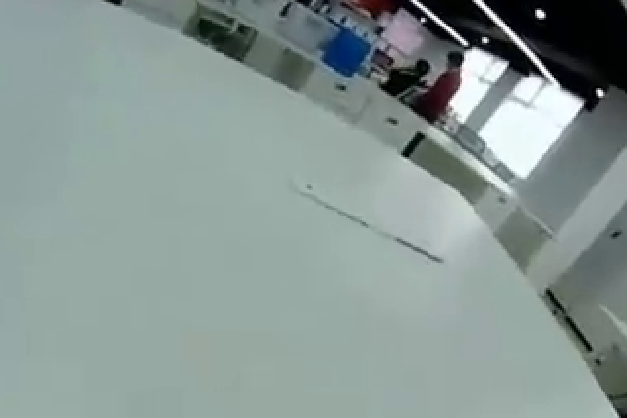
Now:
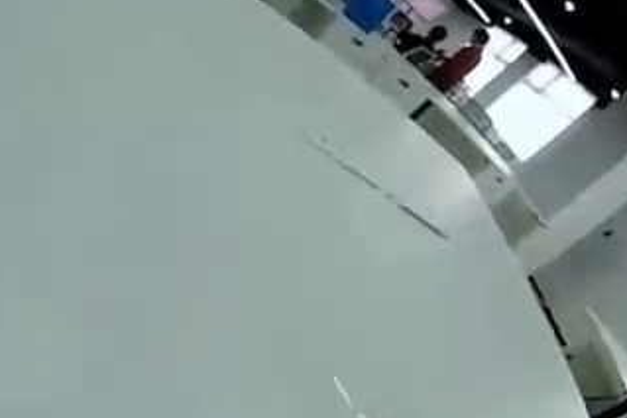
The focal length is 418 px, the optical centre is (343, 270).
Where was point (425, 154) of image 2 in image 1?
[417, 186]
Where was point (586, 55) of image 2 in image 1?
[566, 61]
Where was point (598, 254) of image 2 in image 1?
[609, 255]
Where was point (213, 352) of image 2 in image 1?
[215, 393]
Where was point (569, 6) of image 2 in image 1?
[539, 14]
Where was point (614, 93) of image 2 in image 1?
[599, 92]
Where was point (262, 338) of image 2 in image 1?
[263, 377]
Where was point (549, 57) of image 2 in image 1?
[531, 69]
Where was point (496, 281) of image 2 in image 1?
[503, 298]
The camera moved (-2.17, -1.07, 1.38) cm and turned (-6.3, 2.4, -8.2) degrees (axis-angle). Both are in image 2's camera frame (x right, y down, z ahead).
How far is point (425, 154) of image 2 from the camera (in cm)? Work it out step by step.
In image 1: (417, 186)
Lens distortion: small
With the camera's turn undone = (417, 186) rotated by (6.3, -2.4, 8.2) degrees = (416, 148)
Shift in x = 416 - 425 = -9 px, too small to triangulate
Depth ~ 97.3 cm
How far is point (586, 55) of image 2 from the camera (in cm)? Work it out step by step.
In image 1: (566, 61)
Lens distortion: too large to triangulate
Depth ~ 406.0 cm
